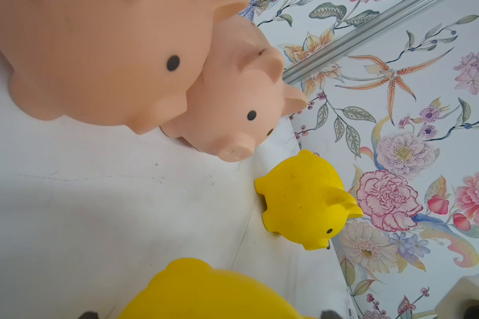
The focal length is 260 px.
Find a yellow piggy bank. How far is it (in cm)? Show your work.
Position in the image: (311, 206)
Edges: (267, 229), (340, 180)
Size in the image = sqrt((340 - 267)^2 + (229 - 180)^2) = 88 px
Real size ≈ 10.7 cm
Depth = focal length * real size / size in the image = 260 * 10.7 / 88 = 31.6 cm
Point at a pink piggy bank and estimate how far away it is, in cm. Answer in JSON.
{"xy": [240, 97], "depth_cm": 18.7}
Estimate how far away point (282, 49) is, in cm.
74.2
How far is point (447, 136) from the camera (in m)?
0.628
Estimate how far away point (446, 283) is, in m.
0.611
